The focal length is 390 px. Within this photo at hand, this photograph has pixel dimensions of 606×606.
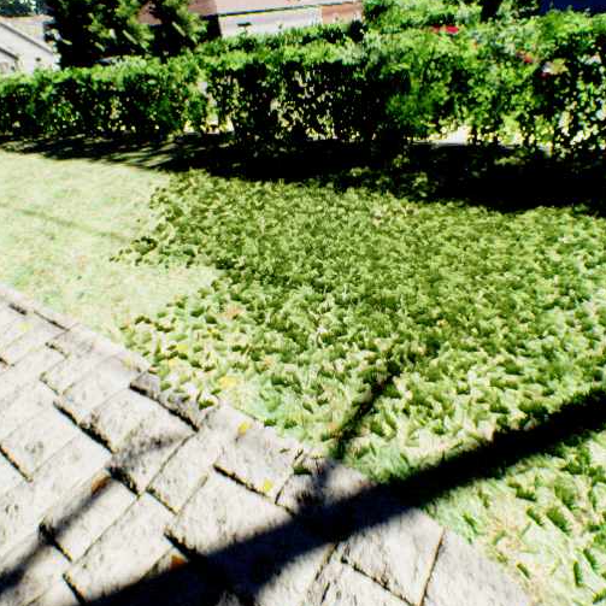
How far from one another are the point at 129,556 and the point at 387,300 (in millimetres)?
2394

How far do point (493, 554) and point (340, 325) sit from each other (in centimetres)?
179

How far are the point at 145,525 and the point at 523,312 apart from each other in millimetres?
2963

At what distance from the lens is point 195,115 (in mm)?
8097

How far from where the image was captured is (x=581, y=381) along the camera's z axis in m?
2.41

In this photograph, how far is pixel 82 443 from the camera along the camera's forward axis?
8.91 ft

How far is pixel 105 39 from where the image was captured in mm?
31266

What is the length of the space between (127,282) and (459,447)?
12.1 feet

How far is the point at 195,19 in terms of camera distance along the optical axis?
2946cm

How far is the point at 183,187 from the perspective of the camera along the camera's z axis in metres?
6.57

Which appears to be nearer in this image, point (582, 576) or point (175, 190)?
point (582, 576)

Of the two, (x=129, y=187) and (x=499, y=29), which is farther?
(x=129, y=187)

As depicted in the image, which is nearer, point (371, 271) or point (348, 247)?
point (371, 271)

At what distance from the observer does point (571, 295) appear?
2.99 meters

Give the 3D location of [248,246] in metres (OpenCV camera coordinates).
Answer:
(-0.62, -0.67, 4.47)

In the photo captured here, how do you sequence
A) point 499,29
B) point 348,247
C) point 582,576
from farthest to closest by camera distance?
point 499,29, point 348,247, point 582,576

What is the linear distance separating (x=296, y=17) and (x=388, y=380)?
43690 millimetres

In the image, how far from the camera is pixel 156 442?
103 inches

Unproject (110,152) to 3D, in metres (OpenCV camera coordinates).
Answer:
(-4.87, -3.86, 9.81)

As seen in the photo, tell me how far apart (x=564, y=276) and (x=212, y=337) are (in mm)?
3079

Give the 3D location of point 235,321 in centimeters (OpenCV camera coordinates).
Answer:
(-59, 15, 352)

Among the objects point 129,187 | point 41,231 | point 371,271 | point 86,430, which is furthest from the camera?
point 129,187

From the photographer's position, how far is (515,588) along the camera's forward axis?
67.8 inches
